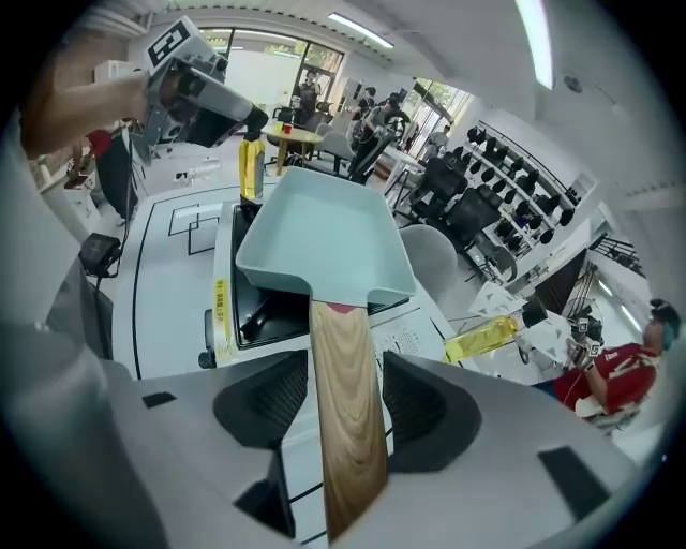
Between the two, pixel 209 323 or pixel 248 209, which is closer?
pixel 209 323

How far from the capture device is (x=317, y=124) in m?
1.69

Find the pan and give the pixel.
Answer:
(322, 237)

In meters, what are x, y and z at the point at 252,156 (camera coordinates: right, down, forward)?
(-0.189, -0.243, 0.263)

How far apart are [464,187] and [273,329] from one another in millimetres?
2196

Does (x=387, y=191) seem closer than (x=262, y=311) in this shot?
No

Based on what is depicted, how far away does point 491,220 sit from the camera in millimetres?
1430

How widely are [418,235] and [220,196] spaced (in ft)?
2.36

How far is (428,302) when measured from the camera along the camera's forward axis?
0.37 metres

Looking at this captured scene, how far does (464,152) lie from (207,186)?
10.539 feet

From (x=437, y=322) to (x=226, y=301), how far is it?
0.40 m

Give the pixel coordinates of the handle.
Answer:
(346, 398)

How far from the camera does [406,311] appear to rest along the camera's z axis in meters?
0.21

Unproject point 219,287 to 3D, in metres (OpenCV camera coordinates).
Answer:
(-0.133, 0.015, 0.148)

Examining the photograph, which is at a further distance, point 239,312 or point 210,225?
point 210,225

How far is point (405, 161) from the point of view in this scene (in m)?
1.92

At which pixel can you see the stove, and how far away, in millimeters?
(264, 311), 148 millimeters

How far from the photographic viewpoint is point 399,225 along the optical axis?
2.19 meters

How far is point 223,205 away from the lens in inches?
8.48

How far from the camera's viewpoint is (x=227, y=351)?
119 mm
